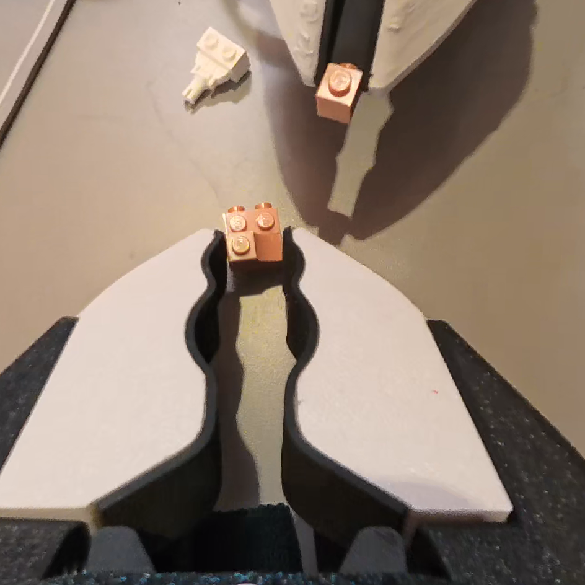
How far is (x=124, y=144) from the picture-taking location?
0.166 metres

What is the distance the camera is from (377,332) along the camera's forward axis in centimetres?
9.3

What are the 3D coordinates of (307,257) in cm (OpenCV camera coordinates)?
(0.3, -0.8, 11.3)

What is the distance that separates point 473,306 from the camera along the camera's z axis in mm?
156

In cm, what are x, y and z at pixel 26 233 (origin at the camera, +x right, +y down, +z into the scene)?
(-8.8, -2.0, 15.6)

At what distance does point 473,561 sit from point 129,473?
4.3cm

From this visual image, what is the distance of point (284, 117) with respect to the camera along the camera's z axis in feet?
0.559

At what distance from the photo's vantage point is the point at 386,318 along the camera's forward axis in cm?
9.6

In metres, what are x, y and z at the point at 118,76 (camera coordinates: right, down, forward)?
(-0.063, -0.078, 0.172)

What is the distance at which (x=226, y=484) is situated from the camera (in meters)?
0.140

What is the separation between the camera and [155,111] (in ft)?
0.555

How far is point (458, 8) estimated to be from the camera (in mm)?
101

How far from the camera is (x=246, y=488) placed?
0.140 metres
